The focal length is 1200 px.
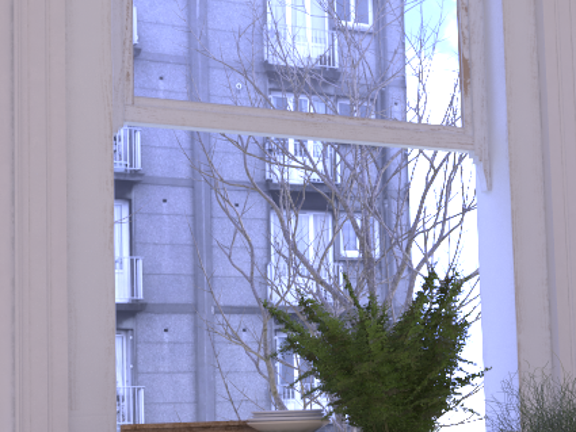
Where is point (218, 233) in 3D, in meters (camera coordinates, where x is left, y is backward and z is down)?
(0.35, -6.30, 0.09)

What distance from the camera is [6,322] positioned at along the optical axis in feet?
8.39

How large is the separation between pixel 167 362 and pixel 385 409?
401 centimetres

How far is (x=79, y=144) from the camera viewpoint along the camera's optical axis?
2.71 meters

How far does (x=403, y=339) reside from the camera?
2161mm

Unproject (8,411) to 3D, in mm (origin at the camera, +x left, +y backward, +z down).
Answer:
(566, -2526, 401)

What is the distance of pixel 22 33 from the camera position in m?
2.66

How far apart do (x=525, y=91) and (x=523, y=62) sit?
0.08 metres

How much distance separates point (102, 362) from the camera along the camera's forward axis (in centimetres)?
265

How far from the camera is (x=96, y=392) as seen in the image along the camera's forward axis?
2631mm

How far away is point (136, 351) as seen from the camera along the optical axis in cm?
604

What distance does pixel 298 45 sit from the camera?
10.1 ft

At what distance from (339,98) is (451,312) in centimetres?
99

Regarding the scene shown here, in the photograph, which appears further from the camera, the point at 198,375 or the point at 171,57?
the point at 198,375

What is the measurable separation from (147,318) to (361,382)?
13.1 ft

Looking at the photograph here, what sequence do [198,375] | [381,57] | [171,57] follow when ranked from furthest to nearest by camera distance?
[198,375] → [381,57] → [171,57]

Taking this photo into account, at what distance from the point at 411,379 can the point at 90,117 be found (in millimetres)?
981

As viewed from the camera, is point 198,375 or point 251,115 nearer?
point 251,115

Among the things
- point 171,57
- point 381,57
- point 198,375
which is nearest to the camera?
point 171,57

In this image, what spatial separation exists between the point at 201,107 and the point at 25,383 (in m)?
0.80

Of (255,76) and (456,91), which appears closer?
(255,76)

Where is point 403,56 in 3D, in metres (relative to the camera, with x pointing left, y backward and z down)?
(-0.30, -3.17, -0.42)

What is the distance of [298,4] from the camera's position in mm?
3090
